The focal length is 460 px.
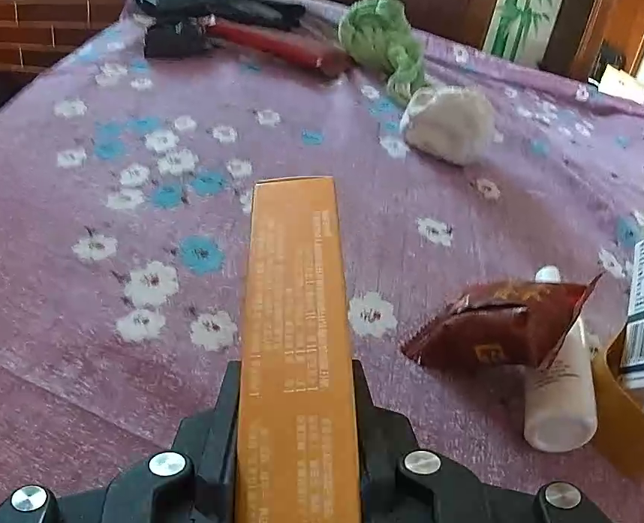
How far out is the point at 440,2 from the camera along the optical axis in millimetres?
702

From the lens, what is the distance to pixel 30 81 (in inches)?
31.49

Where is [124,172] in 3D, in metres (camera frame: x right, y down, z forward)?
(-0.112, -0.051, 0.244)

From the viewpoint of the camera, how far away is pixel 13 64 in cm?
77.9

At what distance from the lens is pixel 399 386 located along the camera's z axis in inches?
6.94

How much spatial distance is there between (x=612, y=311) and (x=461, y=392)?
13.3cm

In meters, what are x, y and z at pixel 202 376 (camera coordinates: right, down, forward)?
(-0.044, 0.043, 0.163)

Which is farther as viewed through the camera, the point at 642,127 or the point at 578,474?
the point at 642,127

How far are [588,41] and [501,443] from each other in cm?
91.1

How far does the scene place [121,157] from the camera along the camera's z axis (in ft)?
0.833

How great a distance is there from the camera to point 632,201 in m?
0.363

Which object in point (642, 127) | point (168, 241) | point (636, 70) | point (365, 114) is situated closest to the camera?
point (168, 241)

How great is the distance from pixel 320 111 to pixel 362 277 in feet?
0.587

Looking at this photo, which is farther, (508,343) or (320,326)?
(508,343)

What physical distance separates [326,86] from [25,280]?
11.90 inches

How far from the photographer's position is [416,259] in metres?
0.236

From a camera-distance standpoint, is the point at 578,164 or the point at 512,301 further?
the point at 578,164

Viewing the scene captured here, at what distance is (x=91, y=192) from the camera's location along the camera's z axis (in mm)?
226

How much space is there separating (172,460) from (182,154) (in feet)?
0.727

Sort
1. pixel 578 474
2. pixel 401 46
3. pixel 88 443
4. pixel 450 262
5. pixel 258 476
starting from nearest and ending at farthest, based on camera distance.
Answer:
pixel 258 476 < pixel 88 443 < pixel 578 474 < pixel 450 262 < pixel 401 46

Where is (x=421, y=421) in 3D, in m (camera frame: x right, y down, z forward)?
(0.038, 0.061, 0.166)

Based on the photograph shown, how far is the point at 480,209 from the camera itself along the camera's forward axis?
0.938 feet

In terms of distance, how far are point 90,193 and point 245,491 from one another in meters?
0.201
